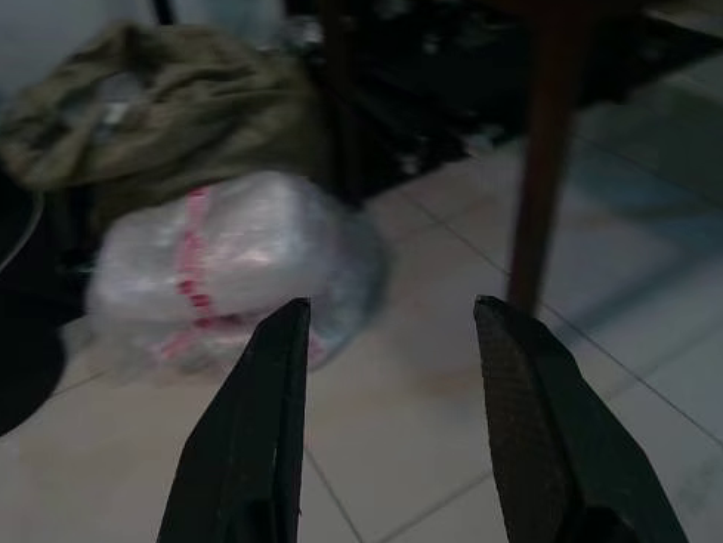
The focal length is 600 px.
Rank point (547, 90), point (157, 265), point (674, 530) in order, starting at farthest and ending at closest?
point (157, 265) > point (547, 90) > point (674, 530)

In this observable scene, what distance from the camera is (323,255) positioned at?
1061 millimetres

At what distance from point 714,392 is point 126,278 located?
1.00 m

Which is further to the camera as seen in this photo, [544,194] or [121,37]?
[121,37]

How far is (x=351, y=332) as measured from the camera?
1175 mm

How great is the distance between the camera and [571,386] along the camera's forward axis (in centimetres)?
8.4

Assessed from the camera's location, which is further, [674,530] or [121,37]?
[121,37]

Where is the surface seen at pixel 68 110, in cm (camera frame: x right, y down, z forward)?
(-57.2, -31.4, 112.9)

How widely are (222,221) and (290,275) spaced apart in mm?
154

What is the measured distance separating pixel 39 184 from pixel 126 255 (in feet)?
0.64

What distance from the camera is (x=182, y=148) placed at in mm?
1078

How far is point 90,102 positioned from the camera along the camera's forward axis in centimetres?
114.8

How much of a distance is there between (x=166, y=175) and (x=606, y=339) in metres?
0.87

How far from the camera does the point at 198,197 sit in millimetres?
1091

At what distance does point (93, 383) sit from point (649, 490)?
1.21m

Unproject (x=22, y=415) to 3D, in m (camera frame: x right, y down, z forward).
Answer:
(-0.619, 0.261, 1.081)

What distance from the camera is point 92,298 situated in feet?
3.50

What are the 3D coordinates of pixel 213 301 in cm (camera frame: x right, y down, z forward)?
(-25.1, 4.9, 100.9)

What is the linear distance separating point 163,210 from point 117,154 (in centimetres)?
12.9

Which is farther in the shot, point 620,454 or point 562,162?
point 562,162

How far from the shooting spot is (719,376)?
1.06 m

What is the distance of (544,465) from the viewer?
7.7 centimetres

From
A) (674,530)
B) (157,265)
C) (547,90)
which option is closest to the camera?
(674,530)
